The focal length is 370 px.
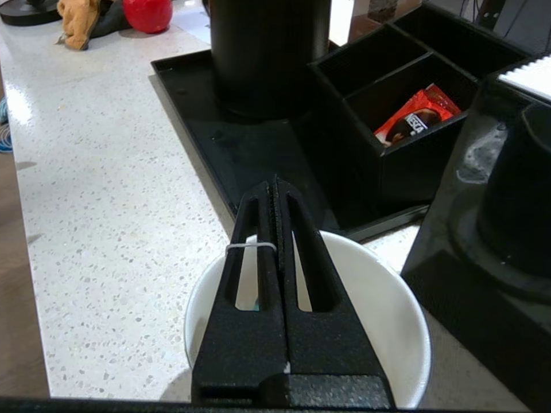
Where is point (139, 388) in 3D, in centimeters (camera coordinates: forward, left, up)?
(21.1, 8.0, -10.7)

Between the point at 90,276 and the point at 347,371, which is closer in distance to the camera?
the point at 347,371

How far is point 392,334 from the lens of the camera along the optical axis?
0.155 m

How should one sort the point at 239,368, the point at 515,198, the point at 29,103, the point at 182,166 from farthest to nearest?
1. the point at 29,103
2. the point at 182,166
3. the point at 515,198
4. the point at 239,368

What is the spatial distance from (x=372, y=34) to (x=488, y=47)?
103 mm

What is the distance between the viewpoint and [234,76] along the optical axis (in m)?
0.379

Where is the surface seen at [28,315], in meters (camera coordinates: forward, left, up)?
(1.095, 0.780, -0.345)

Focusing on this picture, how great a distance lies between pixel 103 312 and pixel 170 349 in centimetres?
5.7

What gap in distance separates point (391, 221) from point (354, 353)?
0.758ft

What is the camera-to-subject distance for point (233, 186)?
32.7 cm

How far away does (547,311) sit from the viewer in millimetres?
187

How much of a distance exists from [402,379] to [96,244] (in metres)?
0.242

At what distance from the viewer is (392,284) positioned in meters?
0.156

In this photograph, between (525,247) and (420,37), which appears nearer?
(525,247)

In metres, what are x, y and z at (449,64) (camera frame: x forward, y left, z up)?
(0.288, -0.130, 0.107)

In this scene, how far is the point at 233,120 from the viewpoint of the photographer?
40.3cm

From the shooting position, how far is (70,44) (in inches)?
20.88

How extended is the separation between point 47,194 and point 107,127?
0.360ft

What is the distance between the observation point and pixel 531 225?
174mm

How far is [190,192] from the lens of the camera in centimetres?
32.8

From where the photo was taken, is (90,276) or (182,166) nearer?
(90,276)

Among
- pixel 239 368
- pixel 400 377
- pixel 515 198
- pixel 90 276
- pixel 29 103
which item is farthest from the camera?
pixel 29 103

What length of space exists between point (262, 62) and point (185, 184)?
141 millimetres
